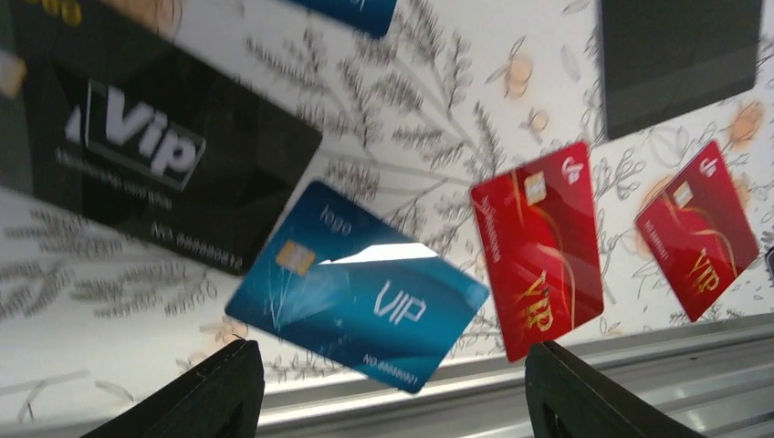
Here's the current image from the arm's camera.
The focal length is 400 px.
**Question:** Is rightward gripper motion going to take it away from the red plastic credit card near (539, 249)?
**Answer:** no

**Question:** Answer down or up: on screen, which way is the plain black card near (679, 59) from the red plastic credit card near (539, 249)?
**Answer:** up

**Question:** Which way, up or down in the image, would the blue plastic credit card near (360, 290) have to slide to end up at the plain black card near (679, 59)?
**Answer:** up

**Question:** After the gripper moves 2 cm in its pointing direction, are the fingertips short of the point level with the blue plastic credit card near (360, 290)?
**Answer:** yes

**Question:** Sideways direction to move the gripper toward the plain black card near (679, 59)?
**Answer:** right

